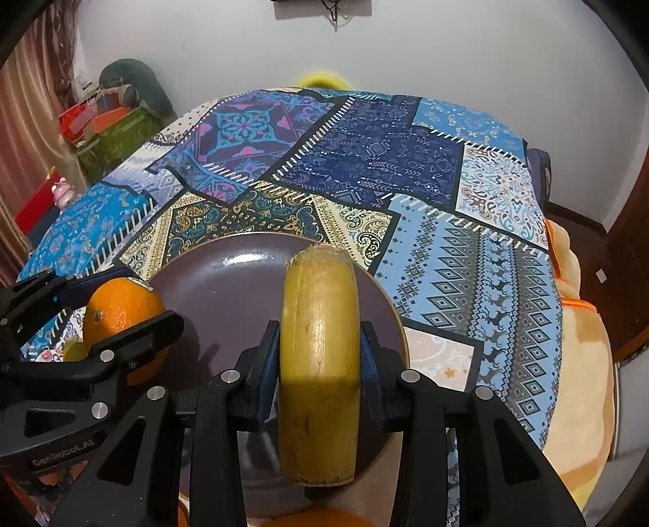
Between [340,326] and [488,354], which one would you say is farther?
[488,354]

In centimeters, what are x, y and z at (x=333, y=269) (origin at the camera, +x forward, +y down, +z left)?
(10.8, 0.0, -0.7)

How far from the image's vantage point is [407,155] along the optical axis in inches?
10.73

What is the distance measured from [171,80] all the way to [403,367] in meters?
1.584

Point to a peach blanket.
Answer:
(575, 365)

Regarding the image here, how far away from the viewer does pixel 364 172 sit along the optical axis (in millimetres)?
268

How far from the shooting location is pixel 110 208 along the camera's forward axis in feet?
0.780

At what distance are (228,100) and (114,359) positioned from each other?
44.5cm

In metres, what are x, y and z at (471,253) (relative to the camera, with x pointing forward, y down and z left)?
(0.192, -0.013, -0.136)

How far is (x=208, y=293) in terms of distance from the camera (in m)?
0.173

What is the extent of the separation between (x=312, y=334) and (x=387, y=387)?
36 millimetres

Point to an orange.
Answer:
(324, 518)

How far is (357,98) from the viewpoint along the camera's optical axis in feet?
1.209

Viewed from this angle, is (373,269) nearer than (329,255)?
No

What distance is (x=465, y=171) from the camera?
25.0 cm

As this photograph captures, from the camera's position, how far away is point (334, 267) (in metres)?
0.109

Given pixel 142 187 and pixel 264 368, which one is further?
pixel 142 187

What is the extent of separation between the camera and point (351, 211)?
236 millimetres

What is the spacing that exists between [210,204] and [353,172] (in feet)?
0.543
